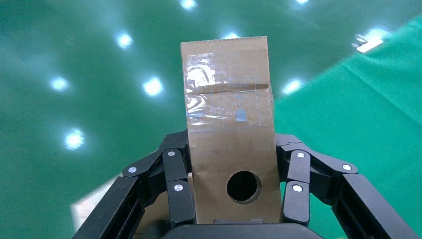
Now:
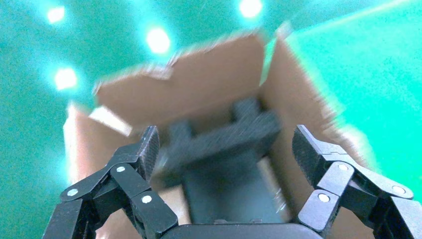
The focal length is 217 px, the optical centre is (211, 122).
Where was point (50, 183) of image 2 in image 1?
out of view
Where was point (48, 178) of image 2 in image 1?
out of view
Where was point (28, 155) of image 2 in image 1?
out of view
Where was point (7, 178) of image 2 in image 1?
out of view
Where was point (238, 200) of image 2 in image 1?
out of view
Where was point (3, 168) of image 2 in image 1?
out of view
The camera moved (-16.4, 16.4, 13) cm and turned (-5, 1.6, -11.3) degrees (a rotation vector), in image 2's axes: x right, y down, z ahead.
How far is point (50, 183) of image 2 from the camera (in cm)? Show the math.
In image 1: out of view, so can't triangulate
Depth by eye ~ 42.7 cm
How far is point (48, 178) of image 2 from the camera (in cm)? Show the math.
In image 1: out of view, so can't triangulate
Depth by eye ~ 43.0 cm
